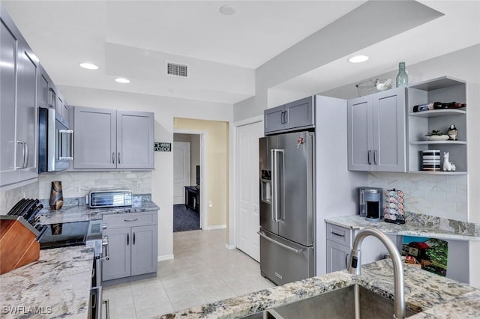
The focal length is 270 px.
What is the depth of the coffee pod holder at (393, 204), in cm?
268.2
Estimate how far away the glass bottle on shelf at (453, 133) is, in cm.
231.1
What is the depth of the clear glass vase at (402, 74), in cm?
252.0
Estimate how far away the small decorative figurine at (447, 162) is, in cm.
232.8
